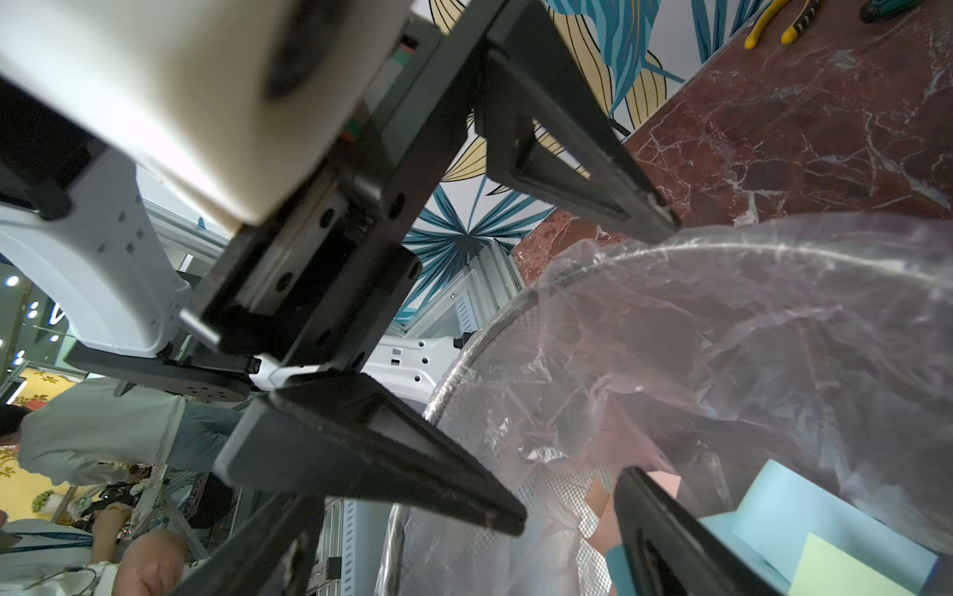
How far left/right must the TCP travel to sit in line with the blue sticky note @ (785,510)? (in centimetres) Count right as positive.
Answer: +18.5
Would a 10 cm advance of the TCP along its approach vector fall short of the blue sticky note @ (785,510)? Yes or no?
Answer: No.
Determine the vertical component, in the gripper camera image, of the blue sticky note @ (785,510)'s offset from the gripper's pointing line. (in centimetres) Positive means down.
Answer: +10.6
